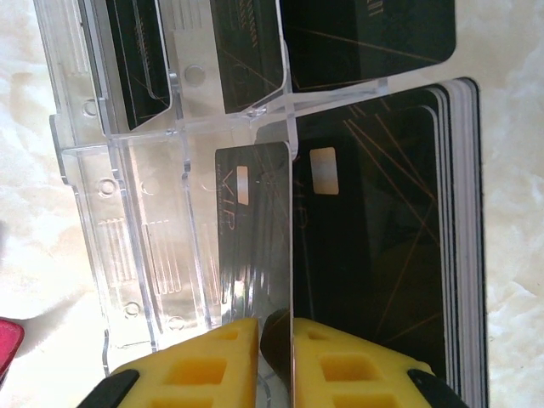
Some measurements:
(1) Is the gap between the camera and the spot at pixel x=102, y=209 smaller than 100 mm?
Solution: nope
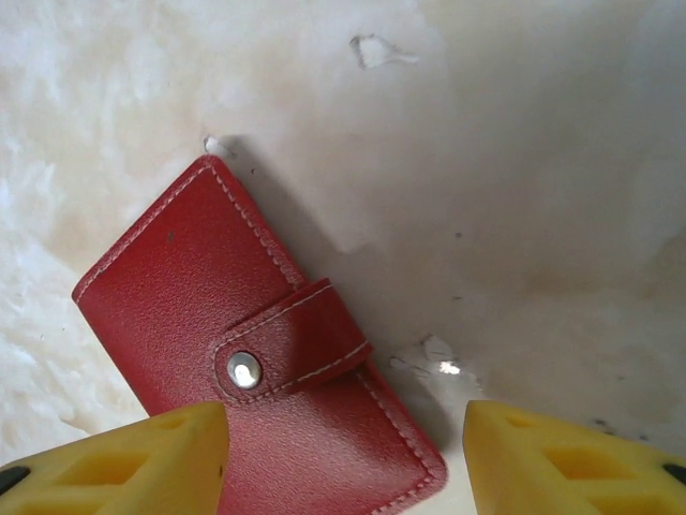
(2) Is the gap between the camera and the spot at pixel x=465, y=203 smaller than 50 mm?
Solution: nope
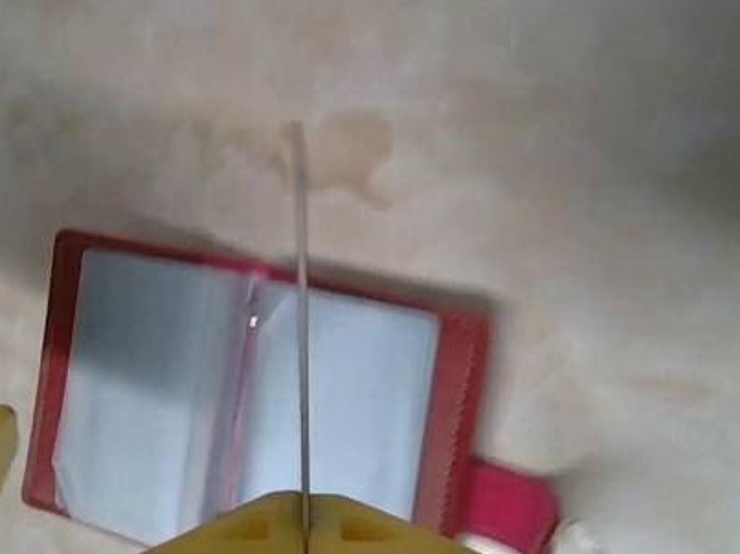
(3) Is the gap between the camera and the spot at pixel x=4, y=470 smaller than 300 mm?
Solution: yep
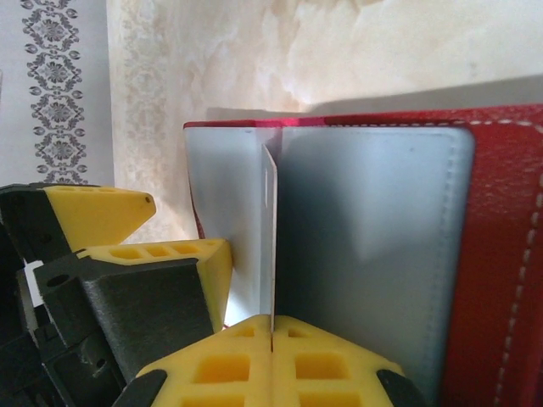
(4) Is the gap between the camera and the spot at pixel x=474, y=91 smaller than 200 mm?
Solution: yep
